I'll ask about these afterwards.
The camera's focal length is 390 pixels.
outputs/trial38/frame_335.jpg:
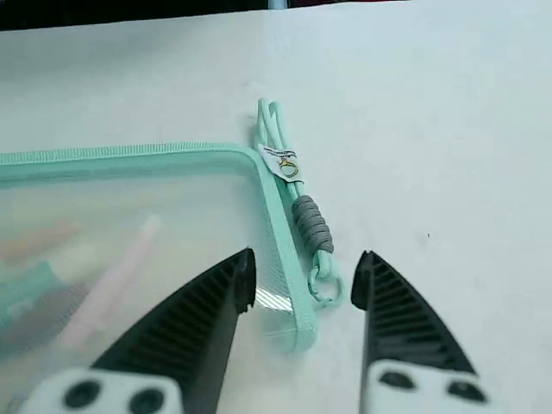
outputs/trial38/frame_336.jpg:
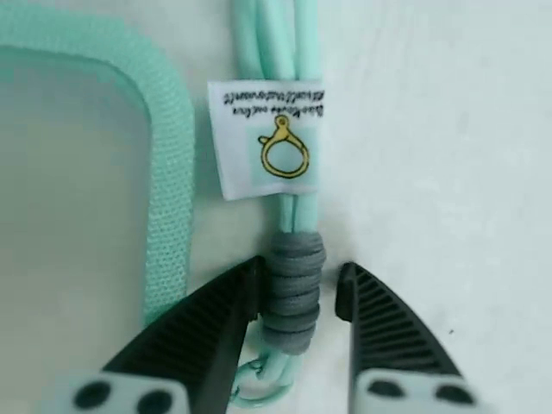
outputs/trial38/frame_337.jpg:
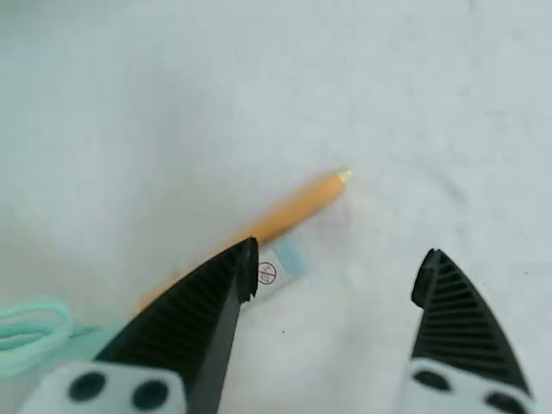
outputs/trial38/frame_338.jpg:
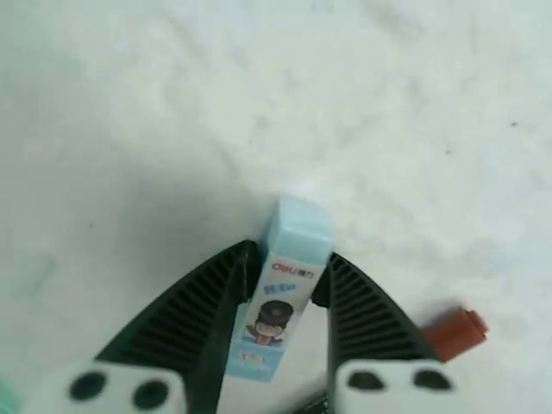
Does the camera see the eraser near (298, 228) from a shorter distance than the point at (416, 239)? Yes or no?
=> Yes.
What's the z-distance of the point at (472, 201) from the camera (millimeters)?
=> About 132mm.
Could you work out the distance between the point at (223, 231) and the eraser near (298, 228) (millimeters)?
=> About 35mm.
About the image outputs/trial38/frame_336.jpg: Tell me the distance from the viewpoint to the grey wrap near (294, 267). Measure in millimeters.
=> About 117mm.
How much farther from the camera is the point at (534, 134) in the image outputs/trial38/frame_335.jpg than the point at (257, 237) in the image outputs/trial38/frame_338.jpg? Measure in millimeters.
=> 124mm.
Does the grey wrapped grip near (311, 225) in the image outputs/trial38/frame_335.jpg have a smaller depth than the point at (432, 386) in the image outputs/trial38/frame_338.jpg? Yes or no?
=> No.
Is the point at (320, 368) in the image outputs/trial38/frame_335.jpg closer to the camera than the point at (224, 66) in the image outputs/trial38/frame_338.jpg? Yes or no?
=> No.
